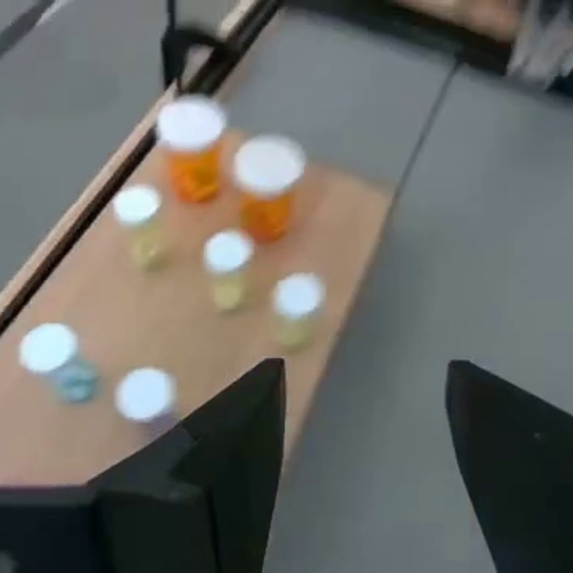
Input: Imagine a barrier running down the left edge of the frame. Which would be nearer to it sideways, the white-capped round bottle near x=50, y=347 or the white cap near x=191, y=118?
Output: the white-capped round bottle
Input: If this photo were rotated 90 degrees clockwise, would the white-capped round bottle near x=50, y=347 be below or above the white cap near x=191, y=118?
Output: above
